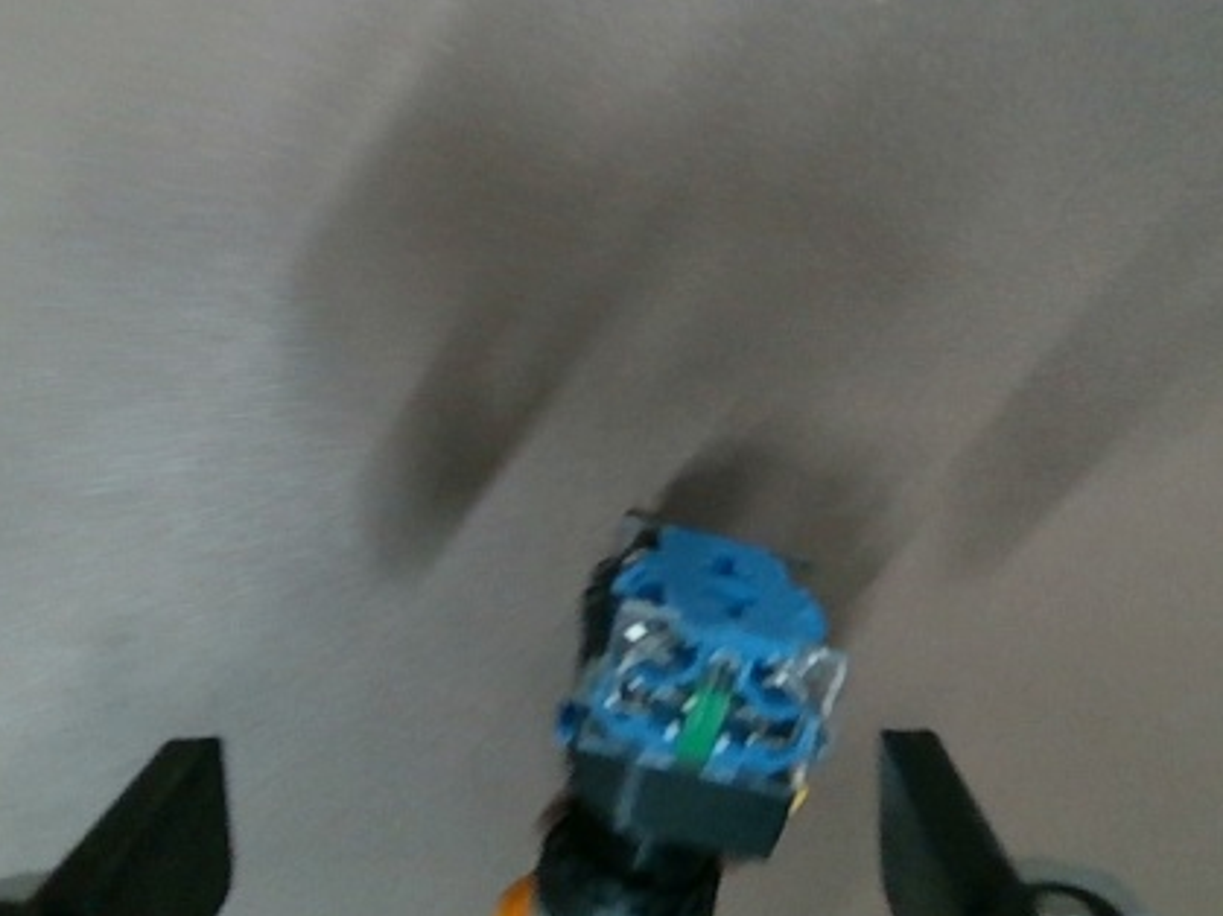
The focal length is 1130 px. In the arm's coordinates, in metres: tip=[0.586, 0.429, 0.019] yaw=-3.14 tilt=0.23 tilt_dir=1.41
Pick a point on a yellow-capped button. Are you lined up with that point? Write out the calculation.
Yellow-capped button: at (699, 704)
Where the gripper would land: (567, 654)
Error right in the picture ≈ 0.020 m
Error up in the picture ≈ 0.019 m (measured in the arm's xy plane; from this camera angle, the point appears below the landing spot)
Picture right, in the arm's axes = (cos(yaw), sin(yaw)) = (cos(-3.14), sin(-3.14)) = (-1.000, -0.002)
Picture up, in the arm's axes = (-sin(yaw), cos(yaw)) = (0.002, -1.000)
Move = error right × picture right + error up × picture up = 0.020 × (-1.000, -0.002) + 0.019 × (0.002, -1.000) = (-0.020, -0.019) m
New position = tip + move = (0.586, 0.429) + (-0.020, -0.019) = (0.566, 0.410) m
Length of the move = √((-0.020)² + (-0.019)²) = 0.028 m
Lined up (within 0.02 m)? 0.028 ≥ 0.02, so no
